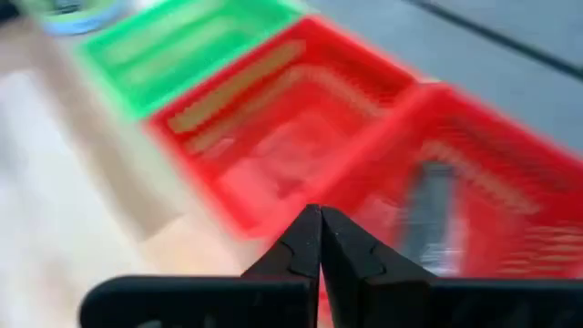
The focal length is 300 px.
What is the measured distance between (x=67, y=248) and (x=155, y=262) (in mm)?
70

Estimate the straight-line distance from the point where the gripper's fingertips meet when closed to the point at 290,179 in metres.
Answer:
0.118

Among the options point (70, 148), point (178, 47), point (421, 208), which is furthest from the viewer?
point (178, 47)

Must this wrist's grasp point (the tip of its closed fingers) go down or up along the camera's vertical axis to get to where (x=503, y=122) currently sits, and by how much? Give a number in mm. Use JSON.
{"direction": "up", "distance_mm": 43}

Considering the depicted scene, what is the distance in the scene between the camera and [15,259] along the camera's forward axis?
21.3 cm

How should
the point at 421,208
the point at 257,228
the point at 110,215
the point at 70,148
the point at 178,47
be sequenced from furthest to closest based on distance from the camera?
the point at 178,47, the point at 70,148, the point at 110,215, the point at 421,208, the point at 257,228

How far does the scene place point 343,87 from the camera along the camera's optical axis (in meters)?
0.251

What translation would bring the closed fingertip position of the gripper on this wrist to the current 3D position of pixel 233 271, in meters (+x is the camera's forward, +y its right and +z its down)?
(0.088, -0.049, 0.052)

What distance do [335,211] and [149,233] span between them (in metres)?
0.170

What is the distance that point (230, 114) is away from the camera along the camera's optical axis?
0.766 feet

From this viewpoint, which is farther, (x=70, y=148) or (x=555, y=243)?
(x=70, y=148)

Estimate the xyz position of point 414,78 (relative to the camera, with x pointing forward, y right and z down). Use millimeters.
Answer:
(197, 82, -57)

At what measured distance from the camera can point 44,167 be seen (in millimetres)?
253

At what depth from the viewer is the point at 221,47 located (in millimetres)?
307

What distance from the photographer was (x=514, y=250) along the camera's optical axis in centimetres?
18.4

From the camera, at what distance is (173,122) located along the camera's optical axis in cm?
20.0

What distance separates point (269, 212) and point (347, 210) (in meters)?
0.057

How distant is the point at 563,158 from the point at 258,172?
0.187 metres

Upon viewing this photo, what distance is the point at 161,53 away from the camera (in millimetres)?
279

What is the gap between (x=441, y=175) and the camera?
195 mm

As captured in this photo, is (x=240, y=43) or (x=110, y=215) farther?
(x=240, y=43)

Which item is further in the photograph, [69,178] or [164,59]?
[164,59]

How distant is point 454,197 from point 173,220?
0.198 m

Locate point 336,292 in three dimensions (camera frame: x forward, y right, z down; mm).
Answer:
(81, 12, 35)

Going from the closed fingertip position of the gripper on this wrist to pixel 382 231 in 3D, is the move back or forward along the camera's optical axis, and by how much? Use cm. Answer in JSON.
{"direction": "forward", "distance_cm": 8.7}

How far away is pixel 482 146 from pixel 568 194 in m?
0.050

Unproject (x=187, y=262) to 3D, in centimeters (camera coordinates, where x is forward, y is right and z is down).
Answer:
(20.2, -7.2, 6.7)
